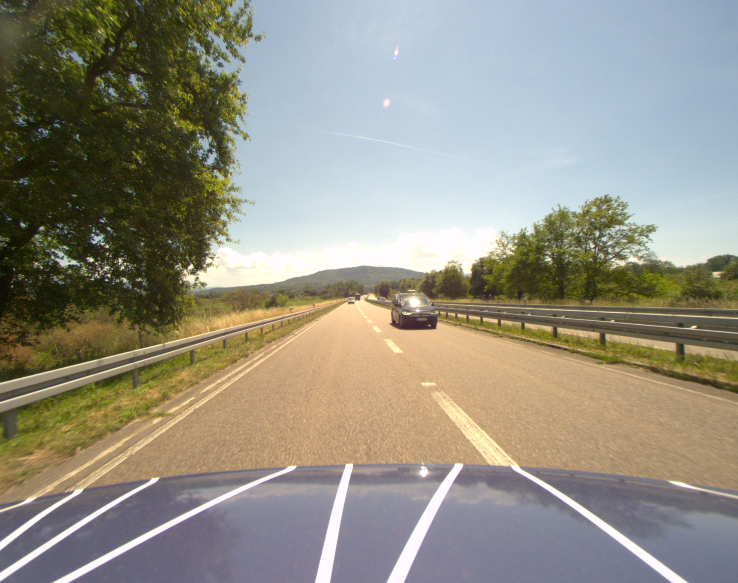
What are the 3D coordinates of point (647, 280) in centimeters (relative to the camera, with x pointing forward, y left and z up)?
(3471, -2801, 98)

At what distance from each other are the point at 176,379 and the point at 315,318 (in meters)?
20.3

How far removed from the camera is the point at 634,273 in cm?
3751

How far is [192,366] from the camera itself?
7.18 m

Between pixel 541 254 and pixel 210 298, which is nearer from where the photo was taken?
pixel 541 254

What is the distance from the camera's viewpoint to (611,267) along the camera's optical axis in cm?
4123

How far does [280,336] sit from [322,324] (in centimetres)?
675

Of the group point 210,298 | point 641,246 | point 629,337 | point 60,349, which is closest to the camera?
point 629,337

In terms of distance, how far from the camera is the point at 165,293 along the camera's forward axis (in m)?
10.3

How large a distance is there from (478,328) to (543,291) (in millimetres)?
44778

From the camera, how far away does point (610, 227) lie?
36.0 m

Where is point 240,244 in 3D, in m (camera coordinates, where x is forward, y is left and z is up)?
(10.06, 4.14, 1.45)

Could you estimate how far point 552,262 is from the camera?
40.9 meters

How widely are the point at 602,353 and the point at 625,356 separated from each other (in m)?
0.47

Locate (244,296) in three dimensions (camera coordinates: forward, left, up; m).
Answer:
(49.79, 19.82, -0.95)

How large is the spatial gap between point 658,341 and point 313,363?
24.8 ft

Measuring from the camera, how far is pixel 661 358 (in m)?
7.88

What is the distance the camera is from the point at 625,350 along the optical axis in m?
9.08

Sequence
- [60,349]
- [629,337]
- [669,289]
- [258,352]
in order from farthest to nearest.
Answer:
[669,289]
[60,349]
[258,352]
[629,337]

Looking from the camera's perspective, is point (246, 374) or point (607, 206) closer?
point (246, 374)

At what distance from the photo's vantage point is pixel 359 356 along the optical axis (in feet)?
30.3

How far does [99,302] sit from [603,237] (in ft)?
140

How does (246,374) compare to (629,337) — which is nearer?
(246,374)
